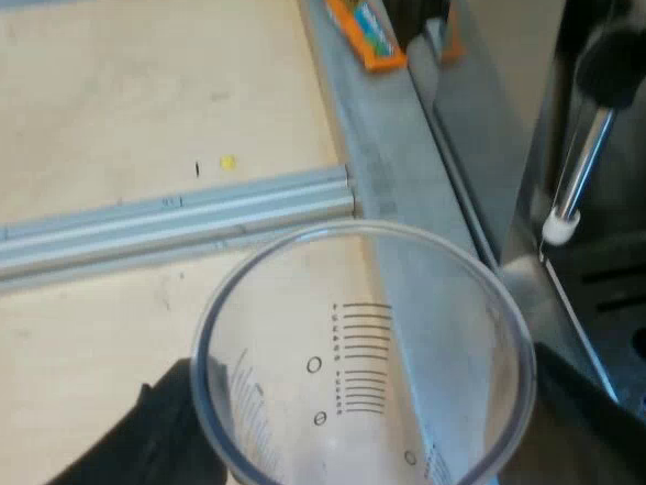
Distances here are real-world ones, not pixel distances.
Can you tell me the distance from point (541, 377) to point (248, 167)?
362mm

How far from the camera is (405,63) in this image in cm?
41.6

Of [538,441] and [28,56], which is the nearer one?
[538,441]

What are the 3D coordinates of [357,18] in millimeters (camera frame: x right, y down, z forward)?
(22, -144, 433)

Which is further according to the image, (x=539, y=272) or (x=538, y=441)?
(x=539, y=272)

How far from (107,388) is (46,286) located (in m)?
0.081

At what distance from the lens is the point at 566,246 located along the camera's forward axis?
1.060 feet

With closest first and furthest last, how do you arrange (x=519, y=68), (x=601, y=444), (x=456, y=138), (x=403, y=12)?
(x=601, y=444) < (x=519, y=68) < (x=456, y=138) < (x=403, y=12)

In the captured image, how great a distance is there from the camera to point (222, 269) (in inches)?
15.65

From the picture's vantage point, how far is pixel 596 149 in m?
0.257

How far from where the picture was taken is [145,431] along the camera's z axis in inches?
3.56

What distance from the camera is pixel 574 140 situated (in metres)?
0.266

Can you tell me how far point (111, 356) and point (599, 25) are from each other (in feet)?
0.939

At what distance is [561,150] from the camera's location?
27.5cm

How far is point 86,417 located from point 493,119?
0.252 m

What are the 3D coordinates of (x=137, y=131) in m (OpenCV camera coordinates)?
(-0.129, -0.077, 0.470)

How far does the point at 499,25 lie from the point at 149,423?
249 mm

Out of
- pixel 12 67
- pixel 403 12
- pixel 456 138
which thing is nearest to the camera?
pixel 456 138

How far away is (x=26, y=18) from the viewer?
1.823 feet

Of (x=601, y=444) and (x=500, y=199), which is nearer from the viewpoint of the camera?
(x=601, y=444)

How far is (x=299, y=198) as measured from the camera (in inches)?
15.31

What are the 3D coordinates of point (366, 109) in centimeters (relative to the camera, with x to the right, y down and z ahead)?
(2.6, -7.9, 39.8)

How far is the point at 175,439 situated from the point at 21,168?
415 millimetres
